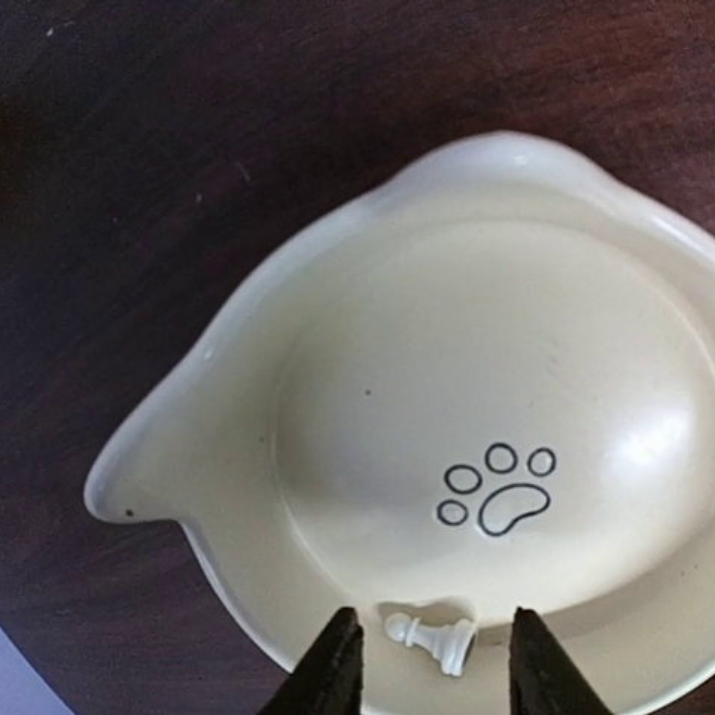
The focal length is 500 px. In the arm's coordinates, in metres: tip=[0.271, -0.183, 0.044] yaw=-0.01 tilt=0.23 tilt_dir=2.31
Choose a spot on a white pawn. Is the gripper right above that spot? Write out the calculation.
White pawn: at (446, 641)
Spot straight below the gripper: (454, 559)
Gap right in the image ≈ -0.001 m
Gap up in the image ≈ -0.023 m
Image right, in the arm's axes = (cos(yaw), sin(yaw)) = (cos(-0.01), sin(-0.01)) = (1.000, -0.010)
Image up, in the arm's axes = (-sin(yaw), cos(yaw)) = (0.010, 1.000)
Move = gap right × image right + gap up × image up = -0.001 × (1.000, -0.010) + (-0.023) × (0.010, 1.000) = (-0.001, -0.023) m
New position = tip + move = (0.271, -0.183) + (-0.001, -0.023) = (0.270, -0.206) m
Length of the move = √((-0.001)² + (-0.023)²) = 0.023 m
Lined up (within 0.02 m)? 0.023 ≥ 0.02, so no
